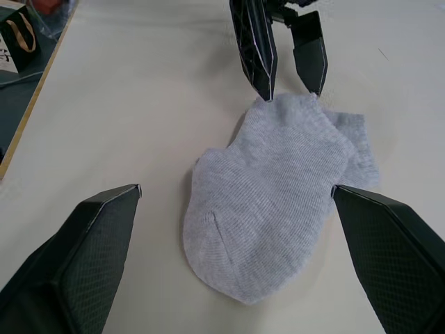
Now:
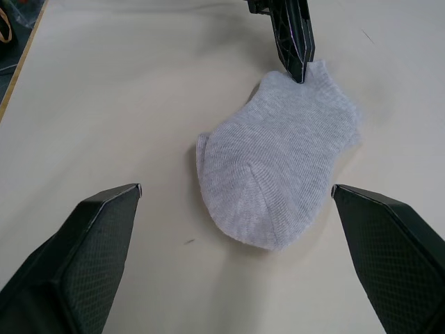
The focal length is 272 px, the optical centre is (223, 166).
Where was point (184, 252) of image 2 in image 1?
[171, 280]
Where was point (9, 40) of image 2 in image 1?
[33, 49]
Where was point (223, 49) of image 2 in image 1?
[227, 74]
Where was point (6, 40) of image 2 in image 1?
[30, 50]
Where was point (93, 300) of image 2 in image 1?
on the gripper
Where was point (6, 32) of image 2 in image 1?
[30, 42]
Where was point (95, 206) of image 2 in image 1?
on the gripper
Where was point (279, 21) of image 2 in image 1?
moved
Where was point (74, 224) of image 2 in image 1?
on the gripper
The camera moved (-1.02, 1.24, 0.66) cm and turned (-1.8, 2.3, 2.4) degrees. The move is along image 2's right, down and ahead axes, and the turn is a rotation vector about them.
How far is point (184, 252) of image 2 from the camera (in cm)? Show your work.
Same point in image 1: (171, 280)
Lens distortion: small
Without the rotation = (171, 280) rotated by (1.8, -2.3, -2.4) degrees = (165, 273)
Disparity in y = 273 - 252 = 21 px
Pixels from centre = 273 - 166 = 107 px
Depth = (focal length · move down - pixels from centre · move ahead) / disparity = (272 · 1.24 - 107 · 0.66) / 21 = (337.28 - 70.62) / 21 = 266.66 / 21 = 12.7 cm
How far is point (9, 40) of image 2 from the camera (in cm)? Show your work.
Same point in image 1: (33, 49)
Lens distortion: too large to triangulate
Estimated depth ≈ 89.7 cm
